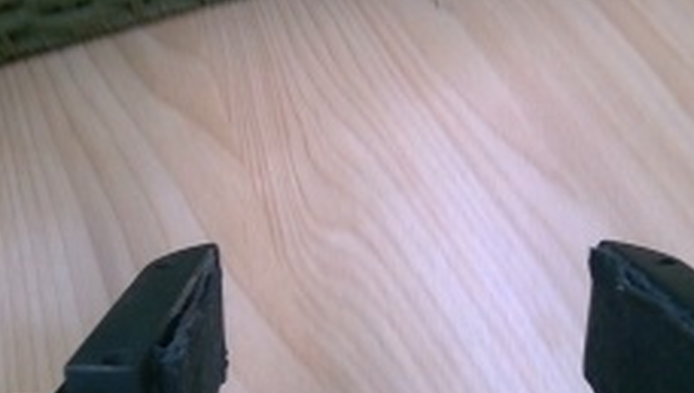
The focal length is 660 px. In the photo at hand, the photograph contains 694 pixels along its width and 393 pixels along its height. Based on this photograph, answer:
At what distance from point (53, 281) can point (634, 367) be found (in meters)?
0.171

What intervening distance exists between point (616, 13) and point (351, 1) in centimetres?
10.5

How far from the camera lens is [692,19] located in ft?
0.854

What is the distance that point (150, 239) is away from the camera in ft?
0.680

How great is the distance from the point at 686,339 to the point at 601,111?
0.175 m

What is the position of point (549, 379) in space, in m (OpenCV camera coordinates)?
(0.055, 0.050, 0.176)

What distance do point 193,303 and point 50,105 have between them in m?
0.194

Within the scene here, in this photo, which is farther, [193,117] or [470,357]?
[193,117]

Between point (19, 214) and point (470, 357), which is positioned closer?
point (470, 357)

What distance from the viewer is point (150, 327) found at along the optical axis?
69 mm

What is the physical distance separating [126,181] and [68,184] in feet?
0.064

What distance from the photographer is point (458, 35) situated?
25.9 centimetres

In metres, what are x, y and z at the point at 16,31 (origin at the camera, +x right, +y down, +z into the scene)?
(-0.123, -0.061, 0.250)

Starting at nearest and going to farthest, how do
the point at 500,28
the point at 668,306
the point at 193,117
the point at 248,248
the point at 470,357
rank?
the point at 668,306, the point at 470,357, the point at 248,248, the point at 193,117, the point at 500,28

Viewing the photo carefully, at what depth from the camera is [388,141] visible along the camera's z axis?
0.228 meters

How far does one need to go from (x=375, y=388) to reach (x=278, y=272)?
4.6cm

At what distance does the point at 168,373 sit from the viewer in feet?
0.216

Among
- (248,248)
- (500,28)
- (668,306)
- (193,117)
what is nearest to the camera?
(668,306)

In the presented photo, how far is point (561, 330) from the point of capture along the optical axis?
184 mm

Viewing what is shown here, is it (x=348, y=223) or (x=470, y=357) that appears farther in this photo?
(x=348, y=223)

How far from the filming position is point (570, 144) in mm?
225

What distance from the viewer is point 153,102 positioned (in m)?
0.243

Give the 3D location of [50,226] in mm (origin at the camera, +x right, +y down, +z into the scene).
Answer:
(-95, 10, 211)
